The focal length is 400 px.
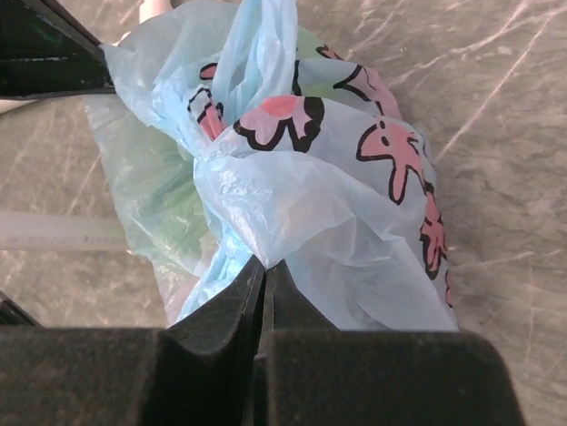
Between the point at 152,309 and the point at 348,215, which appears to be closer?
the point at 348,215

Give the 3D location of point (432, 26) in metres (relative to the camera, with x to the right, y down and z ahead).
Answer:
(0.108, -0.134, 0.283)

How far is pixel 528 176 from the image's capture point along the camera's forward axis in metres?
0.249

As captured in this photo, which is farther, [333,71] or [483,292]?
[483,292]

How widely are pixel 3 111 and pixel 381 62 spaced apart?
0.514m

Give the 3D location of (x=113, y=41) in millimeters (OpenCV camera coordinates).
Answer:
(-194, -195, 446)

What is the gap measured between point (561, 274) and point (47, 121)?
553mm

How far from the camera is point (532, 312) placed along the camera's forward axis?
0.796 feet

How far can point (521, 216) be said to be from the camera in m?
0.249

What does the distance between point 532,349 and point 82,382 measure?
28.0cm

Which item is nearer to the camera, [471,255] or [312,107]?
[312,107]

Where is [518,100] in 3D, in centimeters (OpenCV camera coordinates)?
(15.3, -7.3, 25.5)

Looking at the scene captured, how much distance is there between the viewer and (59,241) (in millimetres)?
268

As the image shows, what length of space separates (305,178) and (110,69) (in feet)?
0.601

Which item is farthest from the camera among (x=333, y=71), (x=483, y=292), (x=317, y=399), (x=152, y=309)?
(x=152, y=309)

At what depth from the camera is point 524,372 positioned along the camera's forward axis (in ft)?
0.794

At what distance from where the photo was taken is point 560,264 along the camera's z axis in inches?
9.37

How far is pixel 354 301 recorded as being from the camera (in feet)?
0.479

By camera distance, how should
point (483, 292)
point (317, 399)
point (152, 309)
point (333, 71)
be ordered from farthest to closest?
point (152, 309) → point (483, 292) → point (333, 71) → point (317, 399)

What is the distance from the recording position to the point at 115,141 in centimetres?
26.6

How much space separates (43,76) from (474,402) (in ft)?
0.953

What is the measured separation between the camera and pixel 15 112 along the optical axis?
1.736ft

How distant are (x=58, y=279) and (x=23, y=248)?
23.6 centimetres
